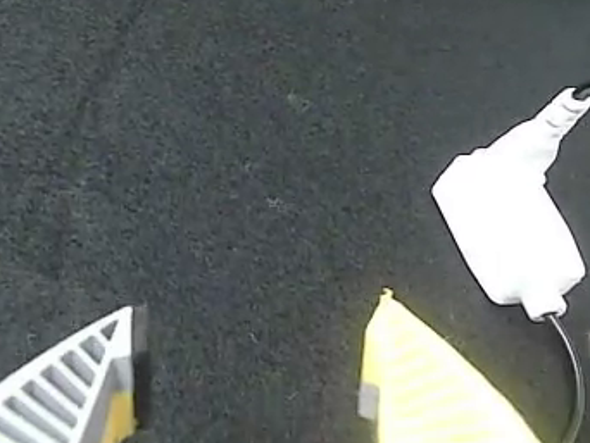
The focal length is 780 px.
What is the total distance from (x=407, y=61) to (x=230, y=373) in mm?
160

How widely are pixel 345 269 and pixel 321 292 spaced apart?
1.3 cm

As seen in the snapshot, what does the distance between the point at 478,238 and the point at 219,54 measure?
0.109 m

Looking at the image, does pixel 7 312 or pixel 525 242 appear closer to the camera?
pixel 7 312

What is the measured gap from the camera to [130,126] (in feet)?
0.804

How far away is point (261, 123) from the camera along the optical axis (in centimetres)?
26.7

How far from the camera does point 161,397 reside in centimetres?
19.8

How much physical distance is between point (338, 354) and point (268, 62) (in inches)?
4.54

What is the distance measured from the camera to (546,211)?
10.24 inches

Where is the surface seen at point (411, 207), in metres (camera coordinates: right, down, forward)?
(0.038, -0.005, 0.269)

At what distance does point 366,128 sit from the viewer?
28.4cm

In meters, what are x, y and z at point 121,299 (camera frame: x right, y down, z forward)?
(-0.047, 0.021, 0.209)

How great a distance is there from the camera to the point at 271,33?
29.7 cm

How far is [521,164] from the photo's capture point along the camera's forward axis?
26.0 centimetres

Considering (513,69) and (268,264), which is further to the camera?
(513,69)

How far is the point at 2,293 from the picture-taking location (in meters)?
0.197

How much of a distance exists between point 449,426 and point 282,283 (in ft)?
0.425

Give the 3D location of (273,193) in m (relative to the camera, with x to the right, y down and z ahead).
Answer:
(-0.007, -0.009, 0.250)

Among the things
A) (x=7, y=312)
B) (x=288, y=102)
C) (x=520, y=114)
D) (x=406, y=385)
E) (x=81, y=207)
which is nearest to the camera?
(x=406, y=385)

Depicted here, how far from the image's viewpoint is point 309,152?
0.876 feet

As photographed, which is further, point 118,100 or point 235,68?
point 235,68

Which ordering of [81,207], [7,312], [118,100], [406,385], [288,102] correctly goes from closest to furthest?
[406,385] < [7,312] < [81,207] < [118,100] < [288,102]

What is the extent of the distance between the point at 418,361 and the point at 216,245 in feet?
0.389
